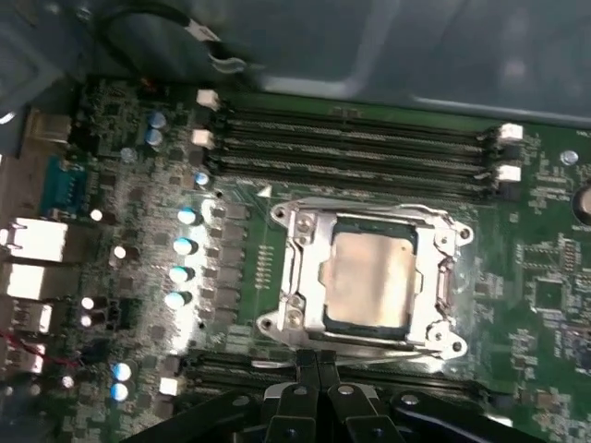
(1) How far back from the lens is the green motherboard near column 545, row 268?
Solution: 0.184 m
(2) Between pixel column 129, row 400 and the green motherboard near column 545, row 268, what's the distance?
Solution: 0.217 m
(3) camera to pixel column 488, row 89 distance pls
Solution: 0.169 m
(4) How far is pixel column 150, row 98 away from the cpu cover near column 434, row 242?
Solution: 0.164 m
(5) Check: the cpu cover near column 434, row 242 nearer than 0.13 m to camera? True or false?
Solution: False
